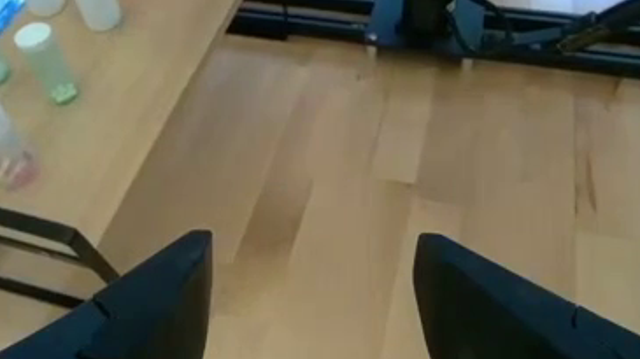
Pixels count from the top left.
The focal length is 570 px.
Of the surface at x=460, y=330 and the surface at x=521, y=112, the camera is farther from the surface at x=521, y=112.
In this photo, of the surface at x=383, y=191 and the surface at x=563, y=330, the one closer to the camera is the surface at x=563, y=330.
The Euclidean distance from the surface at x=227, y=319 to the surface at x=521, y=112 measures 363 millimeters.
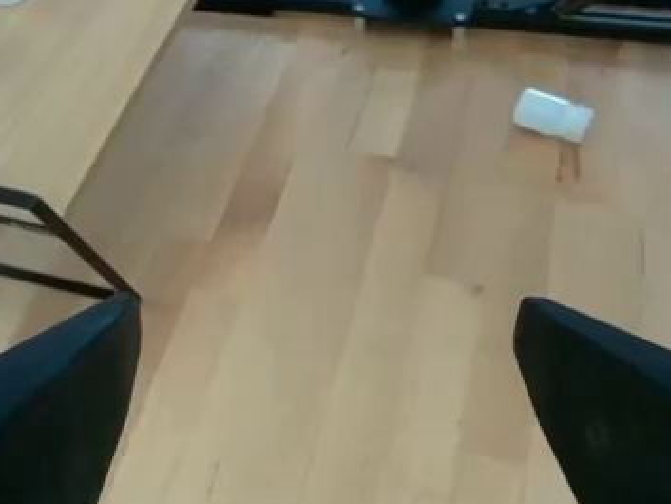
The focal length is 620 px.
Of the surface at x=94, y=44 and the surface at x=59, y=170, the camera is farther from the surface at x=94, y=44.
In this photo, of the surface at x=289, y=341 and the surface at x=278, y=181, the one closer to the camera is the surface at x=289, y=341.
The Euclidean distance from the surface at x=278, y=181 to the surface at x=59, y=170 measures 217 millimeters.
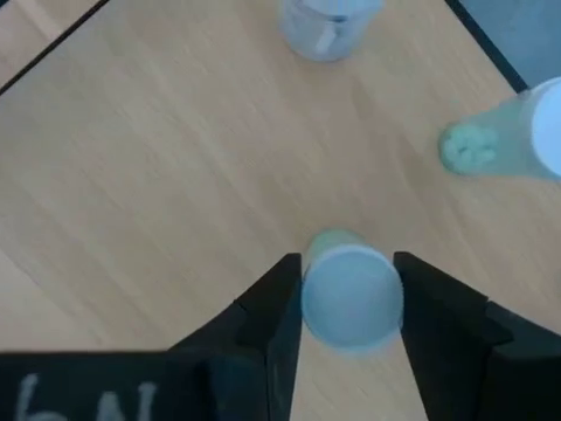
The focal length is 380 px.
Of the surface at x=436, y=271 and the surface at x=365, y=216, the camera is farther from the surface at x=365, y=216.
In this photo, of the surface at x=159, y=366 and the surface at x=316, y=283, the one closer to the camera is the surface at x=159, y=366.
The Euclidean distance from the surface at x=382, y=329 to the surface at x=436, y=271 measures 20 millimeters.
